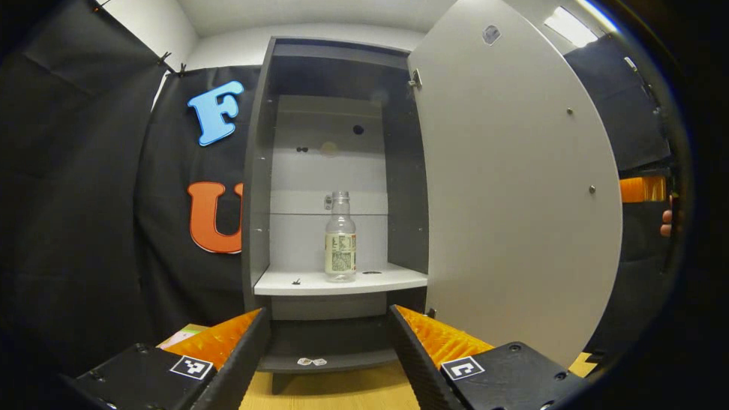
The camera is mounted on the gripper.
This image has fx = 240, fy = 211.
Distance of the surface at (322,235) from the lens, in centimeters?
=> 67.0 centimeters
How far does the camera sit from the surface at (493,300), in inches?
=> 10.9 inches
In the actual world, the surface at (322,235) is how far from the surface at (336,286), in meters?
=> 0.278 meters
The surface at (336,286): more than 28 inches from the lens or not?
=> no
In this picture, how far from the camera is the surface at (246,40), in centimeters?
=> 133.9 centimeters
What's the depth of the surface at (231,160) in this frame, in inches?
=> 32.0 inches
